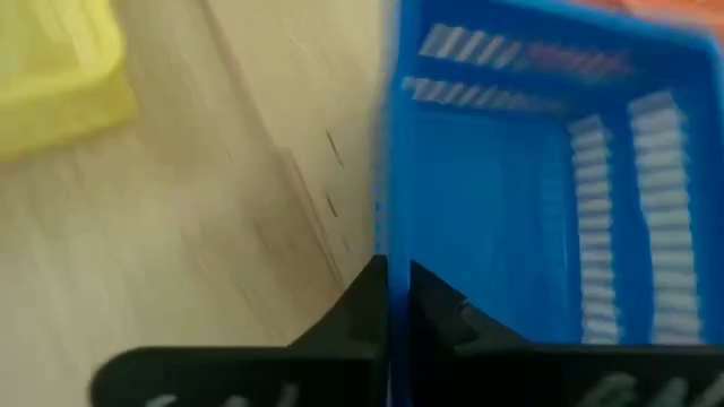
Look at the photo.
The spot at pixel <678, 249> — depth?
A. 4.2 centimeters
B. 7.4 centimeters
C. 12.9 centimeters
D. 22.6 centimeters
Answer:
C
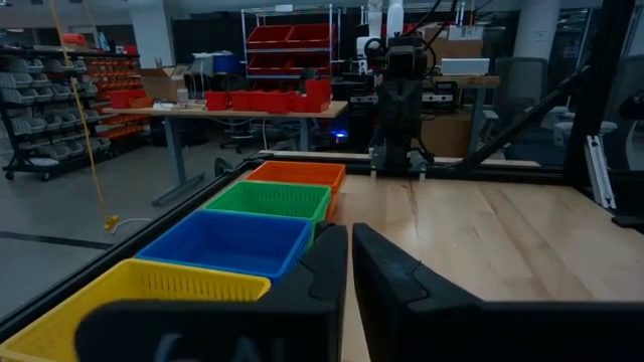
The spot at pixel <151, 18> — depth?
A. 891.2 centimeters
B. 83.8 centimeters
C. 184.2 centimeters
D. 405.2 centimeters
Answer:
D
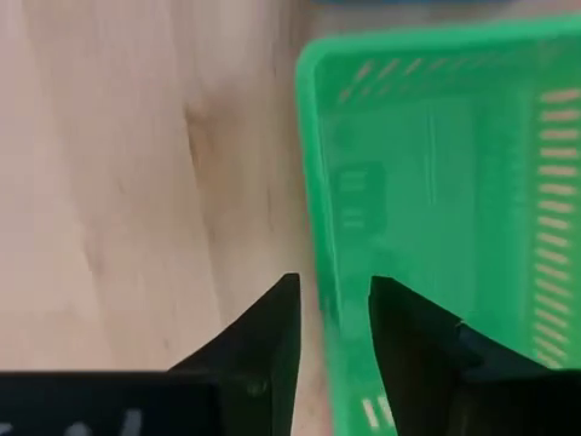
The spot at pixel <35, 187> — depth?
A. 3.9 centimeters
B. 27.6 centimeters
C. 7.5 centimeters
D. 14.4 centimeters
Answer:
D
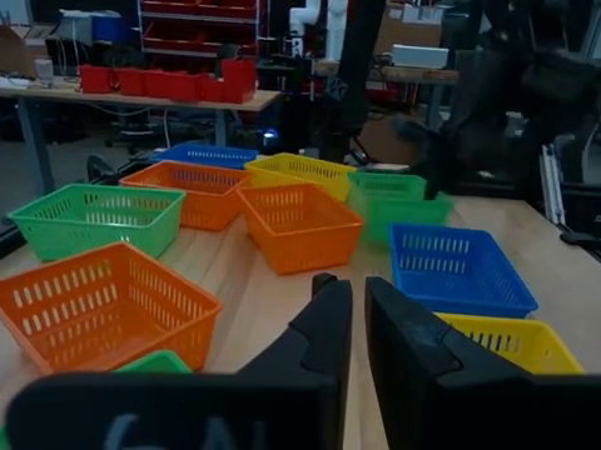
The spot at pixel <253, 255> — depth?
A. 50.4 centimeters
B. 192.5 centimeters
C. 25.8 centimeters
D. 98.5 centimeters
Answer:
A
